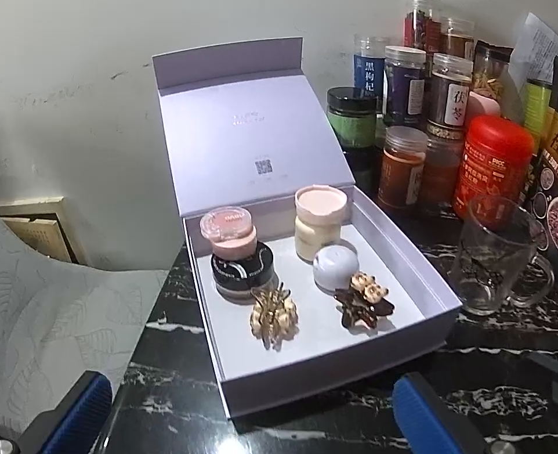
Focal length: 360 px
(1) Any idea how far the pink jar near x=229, y=231 is from the open lilac box near x=328, y=370 (cm)? Number only.
Solution: 17.6
(2) Any idea how far the white round jar near x=336, y=269 is from the brown flower clip near x=362, y=301 (cm)? Number only.
Solution: 4.8
(3) Any idea how far the point at x=10, y=417 is from the red can near x=492, y=170 (cm)? Number only.
Solution: 92.5
(4) Any idea how far the point at x=11, y=331 is from the cream jar near x=319, y=223 (cm)? Number only.
Solution: 70.4
(5) Any idea how far the point at x=334, y=432 is from the black jar near x=242, y=275 (cm)? Number only.
Solution: 17.8
(6) Any idea how far the point at x=145, y=85 is from the point at x=408, y=226 (cm)? Number only.
Solution: 52.6
